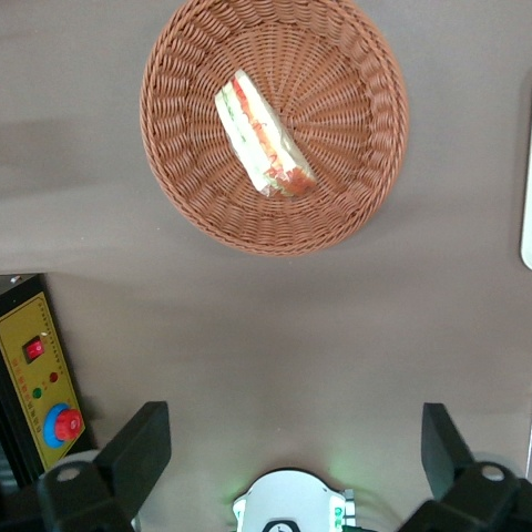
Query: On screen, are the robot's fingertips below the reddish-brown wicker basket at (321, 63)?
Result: yes
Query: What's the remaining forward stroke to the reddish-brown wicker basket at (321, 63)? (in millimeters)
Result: 363
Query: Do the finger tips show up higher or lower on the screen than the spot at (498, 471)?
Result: higher
